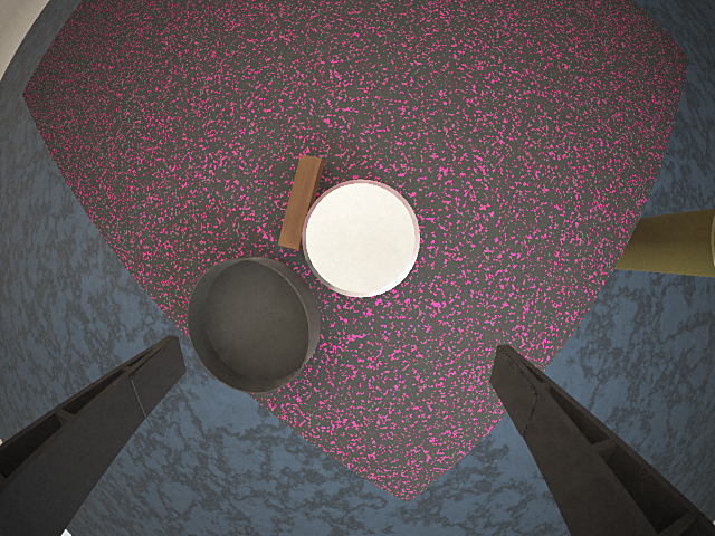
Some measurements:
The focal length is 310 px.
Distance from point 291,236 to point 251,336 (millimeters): 94
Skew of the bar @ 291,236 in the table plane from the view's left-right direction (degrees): 76
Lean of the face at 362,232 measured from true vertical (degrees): 90
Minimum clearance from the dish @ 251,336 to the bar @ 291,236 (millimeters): 14
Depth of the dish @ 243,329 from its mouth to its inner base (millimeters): 26
